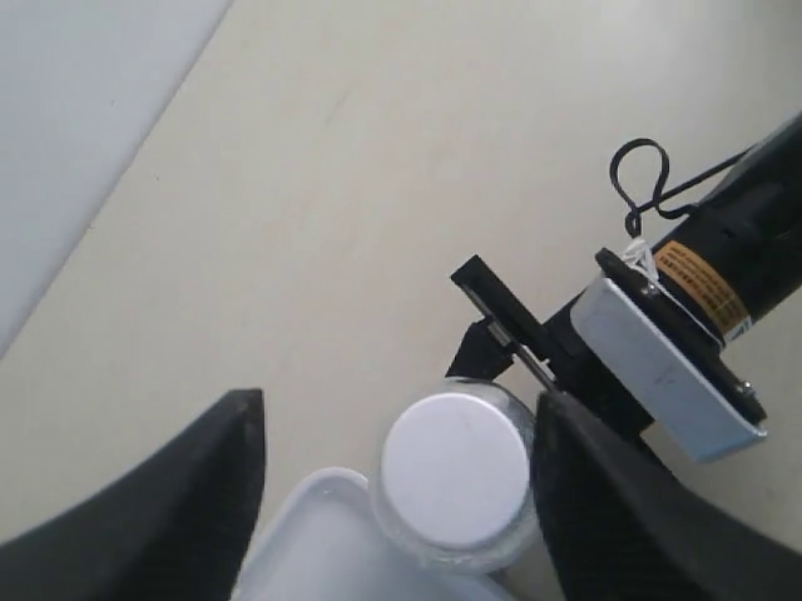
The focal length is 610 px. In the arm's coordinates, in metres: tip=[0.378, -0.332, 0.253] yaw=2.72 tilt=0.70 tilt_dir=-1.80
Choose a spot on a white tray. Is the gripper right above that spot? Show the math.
White tray: pixel (315, 545)
Going straight down, the gripper lands at: (432, 449)
Offset right in the picture ≈ -0.094 m
Offset up in the picture ≈ -0.044 m
Picture right, in the arm's axes = (cos(yaw), sin(yaw)) = (cos(2.72), sin(2.72)) = (-0.912, 0.409)
Picture up, in the arm's axes = (-sin(yaw), cos(yaw)) = (-0.409, -0.912)
Move = offset right · picture right + offset up · picture up = -0.094 · (-0.912, 0.409) + (-0.044) · (-0.409, -0.912) = (0.104, 0.002) m
Target = tip + move = (0.378, -0.332) + (0.104, 0.002) = (0.482, -0.330) m
Length of the move = √(0.104² + 0.002²) = 0.104 m
Lined up (within 0.02 m)? 0.104 ≥ 0.02, so no
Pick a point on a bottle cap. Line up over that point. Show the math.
Bottle cap: pixel (454, 467)
Going straight down, the gripper lands at: (432, 449)
Offset right in the picture ≈ 0.006 m
Offset up in the picture ≈ -0.005 m
Picture right, in the arm's axes = (cos(yaw), sin(yaw)) = (cos(2.72), sin(2.72)) = (-0.912, 0.409)
Picture up, in the arm's axes = (-sin(yaw), cos(yaw)) = (-0.409, -0.912)
Move = offset right · picture right + offset up · picture up = 0.006 · (-0.912, 0.409) + (-0.005) · (-0.409, -0.912) = (-0.003, 0.007) m
Target = tip + move = (0.378, -0.332) + (-0.003, 0.007) = (0.375, -0.325) m
Length of the move = √((-0.003)² + 0.007²) = 0.008 m
Lined up already (within 0.02 m)? 0.008 < 0.02, so yes
